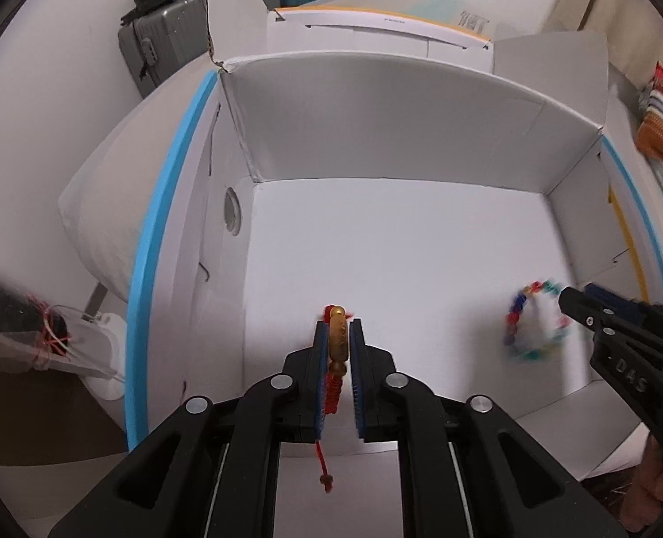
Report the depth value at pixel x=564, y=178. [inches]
8

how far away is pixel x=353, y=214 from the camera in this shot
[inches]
9

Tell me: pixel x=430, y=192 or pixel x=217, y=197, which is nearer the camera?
pixel x=217, y=197

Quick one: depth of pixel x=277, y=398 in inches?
3

